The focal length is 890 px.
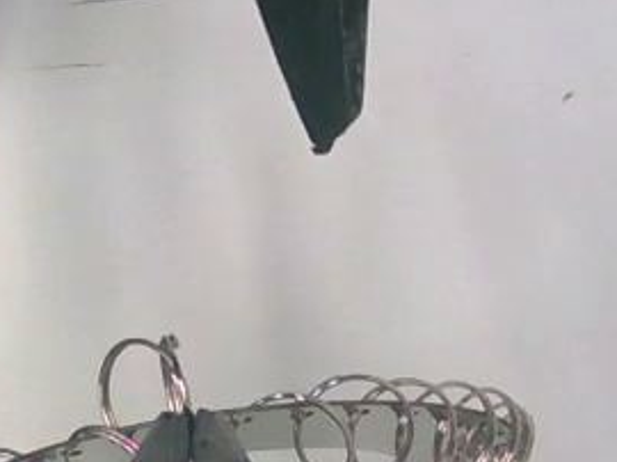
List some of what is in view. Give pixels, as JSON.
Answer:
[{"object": "keyring", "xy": [382, 437]}]

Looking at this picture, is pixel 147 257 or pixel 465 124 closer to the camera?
pixel 147 257

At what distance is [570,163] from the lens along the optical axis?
41.2 cm

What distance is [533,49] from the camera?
445mm

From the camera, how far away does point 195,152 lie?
1.336 feet

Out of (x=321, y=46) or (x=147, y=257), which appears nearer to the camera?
(x=321, y=46)

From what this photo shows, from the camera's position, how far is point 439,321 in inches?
14.50

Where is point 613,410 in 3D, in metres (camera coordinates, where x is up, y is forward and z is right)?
(-0.070, 0.353, 0.116)

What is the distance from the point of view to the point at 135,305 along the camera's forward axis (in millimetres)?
365

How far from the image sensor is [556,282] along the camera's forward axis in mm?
380

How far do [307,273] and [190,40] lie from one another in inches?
5.50

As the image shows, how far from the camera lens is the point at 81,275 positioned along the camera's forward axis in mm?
371

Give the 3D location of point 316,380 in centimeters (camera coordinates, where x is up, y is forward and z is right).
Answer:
(-5.9, 35.2, 0.3)

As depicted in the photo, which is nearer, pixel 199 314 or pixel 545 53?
pixel 199 314

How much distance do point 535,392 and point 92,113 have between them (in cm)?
23.1

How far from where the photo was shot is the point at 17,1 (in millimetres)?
452

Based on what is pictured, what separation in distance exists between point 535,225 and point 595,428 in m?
0.09

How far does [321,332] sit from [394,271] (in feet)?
0.14
